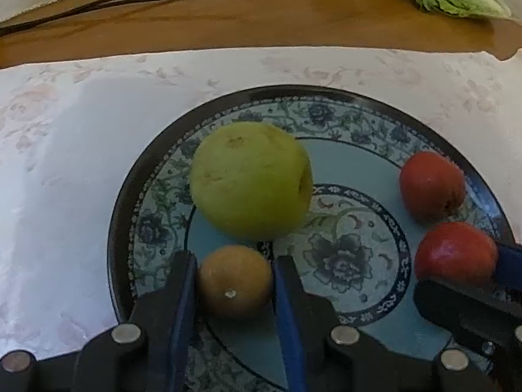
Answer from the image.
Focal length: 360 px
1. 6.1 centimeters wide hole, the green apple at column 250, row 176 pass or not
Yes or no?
yes
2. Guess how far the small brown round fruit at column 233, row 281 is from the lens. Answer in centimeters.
10.7 centimeters
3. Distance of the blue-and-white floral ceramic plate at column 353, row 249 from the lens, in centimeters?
14.3 centimeters
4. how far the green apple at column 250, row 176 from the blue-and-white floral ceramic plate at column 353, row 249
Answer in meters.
0.060 meters
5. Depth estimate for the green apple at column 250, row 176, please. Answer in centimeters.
11.6 centimeters
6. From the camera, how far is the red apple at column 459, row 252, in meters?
0.112 meters
